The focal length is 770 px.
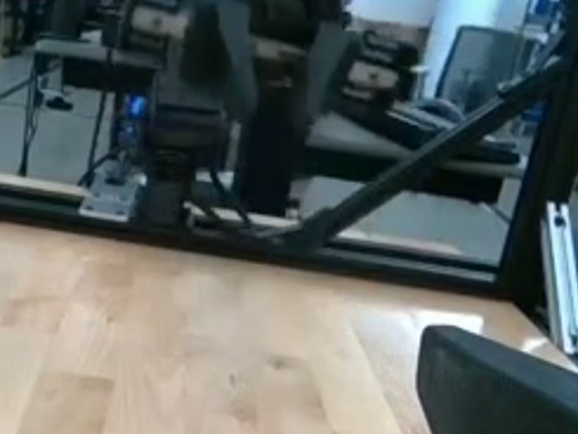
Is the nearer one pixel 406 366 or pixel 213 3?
pixel 213 3

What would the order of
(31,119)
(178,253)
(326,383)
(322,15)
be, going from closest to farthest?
1. (322,15)
2. (326,383)
3. (178,253)
4. (31,119)

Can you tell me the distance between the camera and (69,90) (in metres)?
1.261

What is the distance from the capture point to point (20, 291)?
1.926 feet

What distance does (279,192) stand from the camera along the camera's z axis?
118.5 cm

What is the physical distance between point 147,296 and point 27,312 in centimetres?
11.2

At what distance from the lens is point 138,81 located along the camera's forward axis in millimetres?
1120

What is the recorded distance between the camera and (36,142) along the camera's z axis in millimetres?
1319

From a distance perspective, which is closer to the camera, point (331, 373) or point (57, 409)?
point (57, 409)

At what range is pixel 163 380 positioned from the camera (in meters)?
0.504

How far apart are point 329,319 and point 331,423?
0.573ft

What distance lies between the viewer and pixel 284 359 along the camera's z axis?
22.76 inches

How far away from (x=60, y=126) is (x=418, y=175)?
28.97 inches

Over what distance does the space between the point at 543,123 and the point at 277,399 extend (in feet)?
1.381

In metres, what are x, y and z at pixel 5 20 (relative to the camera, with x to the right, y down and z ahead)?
(-1.668, -1.176, 4.303)

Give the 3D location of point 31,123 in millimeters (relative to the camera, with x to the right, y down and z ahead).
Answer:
(-435, -159, 1244)

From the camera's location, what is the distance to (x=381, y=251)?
83.2cm

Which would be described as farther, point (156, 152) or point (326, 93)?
point (156, 152)

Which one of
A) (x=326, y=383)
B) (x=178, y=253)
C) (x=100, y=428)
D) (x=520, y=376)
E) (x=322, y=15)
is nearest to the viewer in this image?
(x=520, y=376)

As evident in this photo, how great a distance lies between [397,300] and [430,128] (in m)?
0.499

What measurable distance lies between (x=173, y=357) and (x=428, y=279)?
344mm

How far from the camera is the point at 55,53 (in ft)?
3.780

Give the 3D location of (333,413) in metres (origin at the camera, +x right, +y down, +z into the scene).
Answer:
(0.027, 0.129, 0.517)
